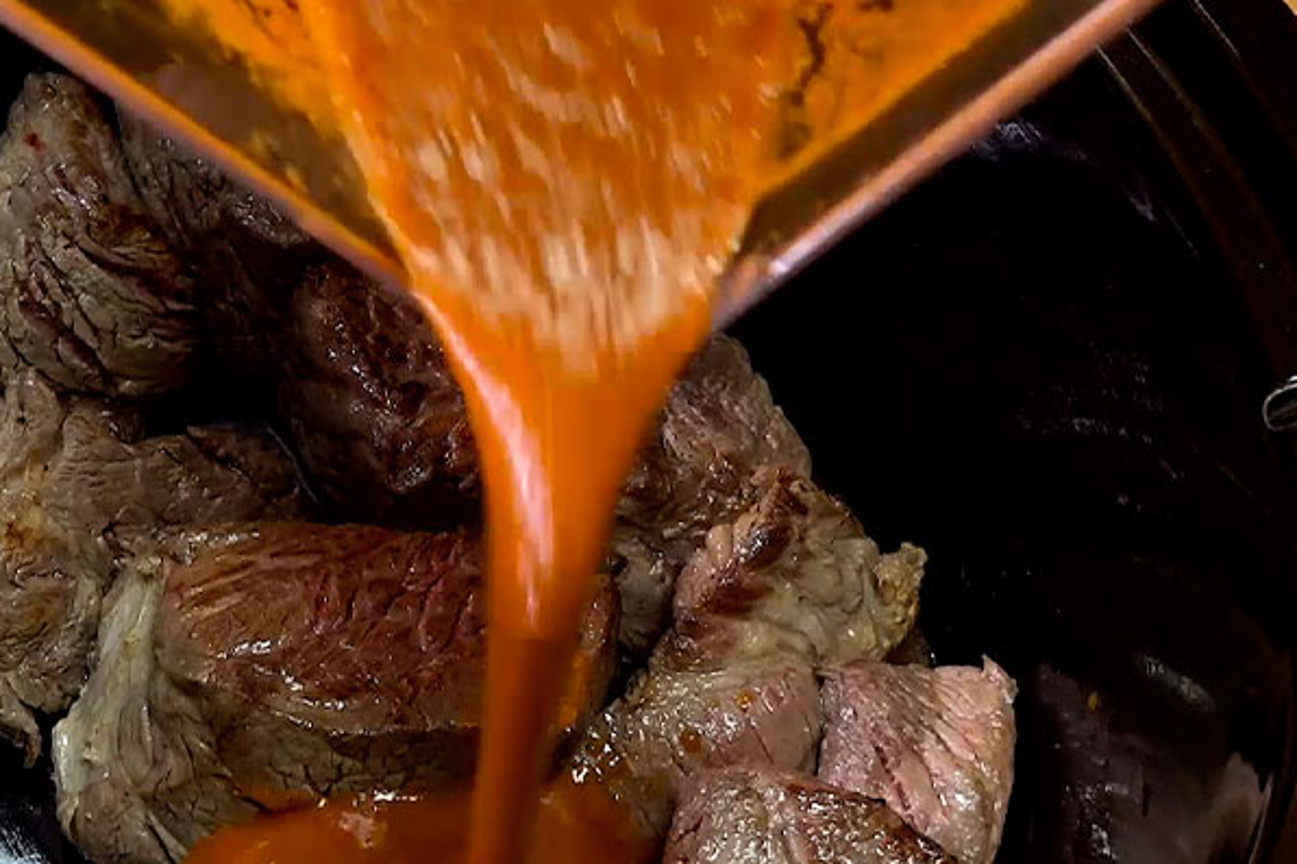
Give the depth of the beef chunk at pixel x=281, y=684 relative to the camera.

I'd say 15.2 inches.

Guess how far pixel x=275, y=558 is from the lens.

Close to 15.9 inches.

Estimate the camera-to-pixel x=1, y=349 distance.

The camera is 17.1 inches from pixel x=1, y=349.

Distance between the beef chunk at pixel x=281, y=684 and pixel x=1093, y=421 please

approx 5.4 inches

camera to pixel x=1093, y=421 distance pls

Approximately 16.0 inches.

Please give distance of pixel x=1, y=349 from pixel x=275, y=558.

Looks like 2.7 inches.

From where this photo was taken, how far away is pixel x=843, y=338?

That's 18.2 inches.

